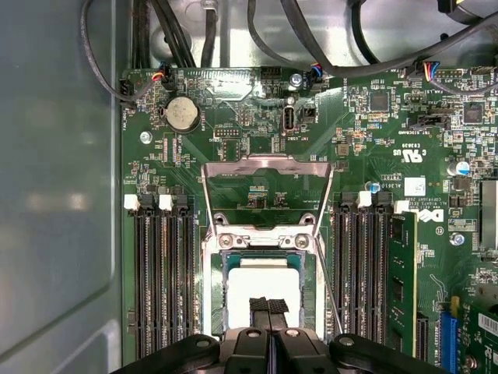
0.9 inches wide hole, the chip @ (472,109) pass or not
Yes.
